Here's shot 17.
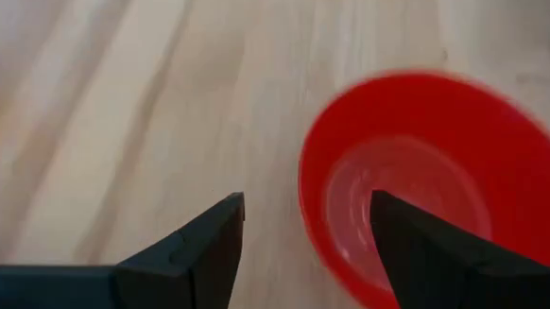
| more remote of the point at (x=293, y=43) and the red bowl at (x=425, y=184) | the point at (x=293, y=43) |
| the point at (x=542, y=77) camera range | 211 mm |
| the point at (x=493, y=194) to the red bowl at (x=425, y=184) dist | 33 mm |
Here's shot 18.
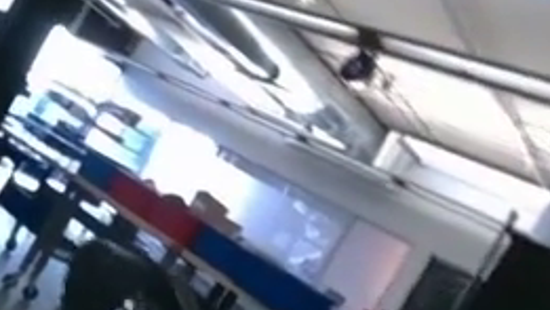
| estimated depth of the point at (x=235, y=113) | 5184 mm |
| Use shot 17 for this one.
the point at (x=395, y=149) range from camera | 181 mm |
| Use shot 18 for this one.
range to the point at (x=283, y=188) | 4863 mm |
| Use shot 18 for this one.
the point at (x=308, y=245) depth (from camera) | 4684 mm |
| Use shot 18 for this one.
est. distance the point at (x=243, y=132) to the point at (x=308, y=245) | 1031 mm |
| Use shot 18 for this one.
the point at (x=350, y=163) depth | 4999 mm |
